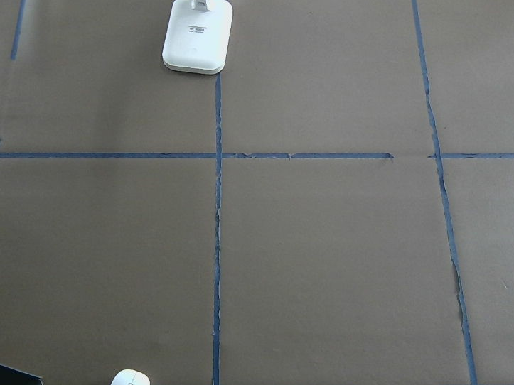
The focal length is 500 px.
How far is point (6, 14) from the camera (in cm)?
100.7
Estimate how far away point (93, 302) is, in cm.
80.0
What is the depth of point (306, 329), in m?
0.790
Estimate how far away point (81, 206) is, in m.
0.862
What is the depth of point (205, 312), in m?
0.796
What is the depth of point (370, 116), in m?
0.931
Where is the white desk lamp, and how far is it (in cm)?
(196, 40), 96.3 cm
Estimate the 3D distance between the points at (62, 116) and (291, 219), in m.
0.468
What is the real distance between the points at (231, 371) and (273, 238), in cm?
22.9
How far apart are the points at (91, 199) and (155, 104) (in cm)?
22.0
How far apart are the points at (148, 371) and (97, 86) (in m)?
0.532
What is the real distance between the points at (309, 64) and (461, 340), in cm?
56.6
